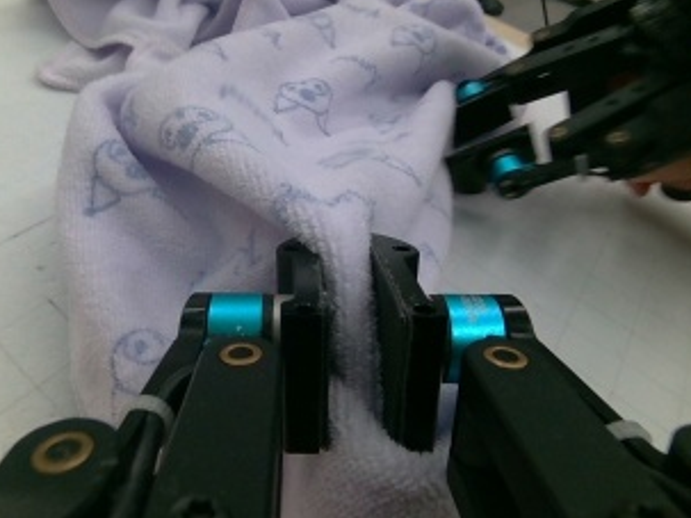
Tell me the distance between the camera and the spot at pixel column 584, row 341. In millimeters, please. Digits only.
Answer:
211
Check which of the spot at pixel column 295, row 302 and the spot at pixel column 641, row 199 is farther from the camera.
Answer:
spot at pixel column 641, row 199
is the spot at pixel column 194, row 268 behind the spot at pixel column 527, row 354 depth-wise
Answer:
Yes.
